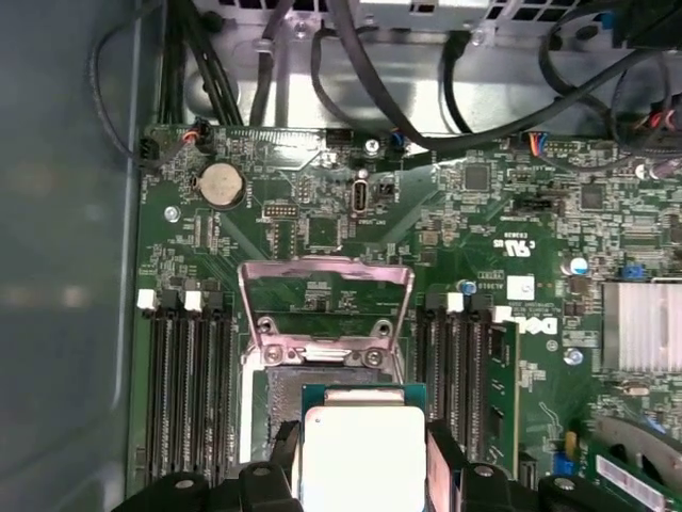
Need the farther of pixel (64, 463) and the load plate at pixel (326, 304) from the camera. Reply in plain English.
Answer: The load plate at pixel (326, 304) is further.
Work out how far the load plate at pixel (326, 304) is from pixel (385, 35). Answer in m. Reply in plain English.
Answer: 0.146 m or so.
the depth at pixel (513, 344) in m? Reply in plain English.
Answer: 0.174 m or so.
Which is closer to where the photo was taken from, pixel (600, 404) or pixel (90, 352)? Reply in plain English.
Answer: Closer: pixel (90, 352)
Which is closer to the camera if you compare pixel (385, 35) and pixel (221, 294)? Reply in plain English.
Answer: Pixel (221, 294) is closer.
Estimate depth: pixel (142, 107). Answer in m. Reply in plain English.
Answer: Around 0.206 m.
